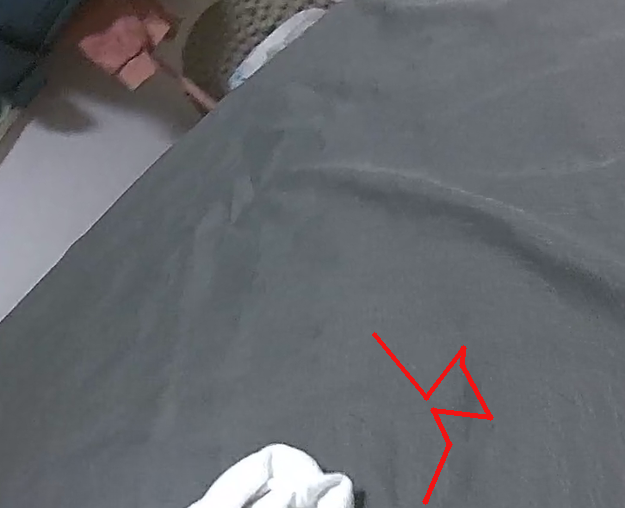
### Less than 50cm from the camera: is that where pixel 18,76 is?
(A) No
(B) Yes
(A) No

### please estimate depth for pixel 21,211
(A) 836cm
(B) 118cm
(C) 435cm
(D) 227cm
(B) 118cm

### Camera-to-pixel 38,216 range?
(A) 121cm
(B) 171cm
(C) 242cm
(A) 121cm

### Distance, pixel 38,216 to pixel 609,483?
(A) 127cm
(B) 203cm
(A) 127cm

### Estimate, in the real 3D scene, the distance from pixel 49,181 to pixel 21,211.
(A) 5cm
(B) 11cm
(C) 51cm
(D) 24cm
(B) 11cm

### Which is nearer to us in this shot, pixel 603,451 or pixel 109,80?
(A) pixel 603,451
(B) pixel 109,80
(A) pixel 603,451

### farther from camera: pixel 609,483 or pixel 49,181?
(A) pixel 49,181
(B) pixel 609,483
(A) pixel 49,181

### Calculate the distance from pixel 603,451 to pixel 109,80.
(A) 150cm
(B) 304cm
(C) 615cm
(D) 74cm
(A) 150cm

